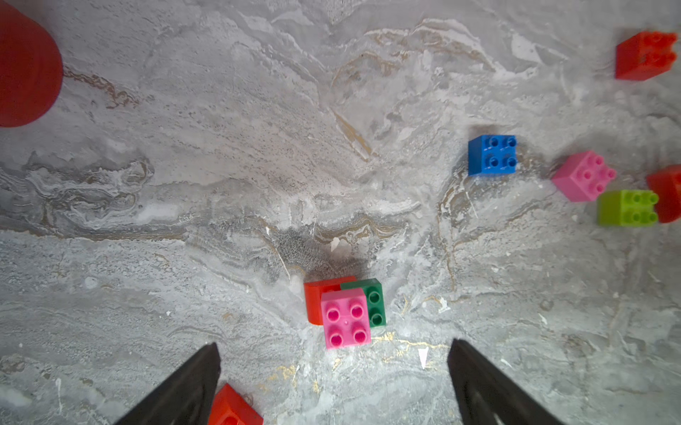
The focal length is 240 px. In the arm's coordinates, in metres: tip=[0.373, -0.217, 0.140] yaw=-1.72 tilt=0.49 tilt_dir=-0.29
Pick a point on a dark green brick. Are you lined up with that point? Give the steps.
Dark green brick: pixel (370, 285)
Spot straight below the gripper: (326, 295)
Offset right in the picture ≈ 0.034 m
Offset up in the picture ≈ 0.002 m
Picture right, in the arm's axes = (cos(yaw), sin(yaw)) = (cos(-1.72), sin(-1.72)) = (-0.149, -0.989)
Picture up, in the arm's axes = (-sin(yaw), cos(yaw)) = (0.989, -0.149)
Move = offset right · picture right + offset up · picture up = 0.034 · (-0.149, -0.989) + 0.002 · (0.989, -0.149) = (-0.003, -0.034) m
Goal = tip + move = (0.373, -0.217) + (-0.003, -0.034) = (0.370, -0.251) m
Distance to move = √((-0.003)² + (-0.034)²) = 0.034 m
Lined up (within 0.02 m)? 0.034 ≥ 0.02, so no
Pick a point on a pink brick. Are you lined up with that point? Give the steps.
Pink brick: pixel (582, 177)
Spot straight below the gripper: (326, 295)
Offset right in the picture ≈ 0.225 m
Offset up in the picture ≈ 0.085 m
Picture right, in the arm's axes = (cos(yaw), sin(yaw)) = (cos(-1.72), sin(-1.72)) = (-0.149, -0.989)
Picture up, in the arm's axes = (-sin(yaw), cos(yaw)) = (0.989, -0.149)
Move = offset right · picture right + offset up · picture up = 0.225 · (-0.149, -0.989) + 0.085 · (0.989, -0.149) = (0.051, -0.235) m
Goal = tip + move = (0.373, -0.217) + (0.051, -0.235) = (0.424, -0.452) m
Distance to move = √(0.051² + (-0.235)²) = 0.240 m
Lined up (within 0.02 m)? 0.240 ≥ 0.02, so no
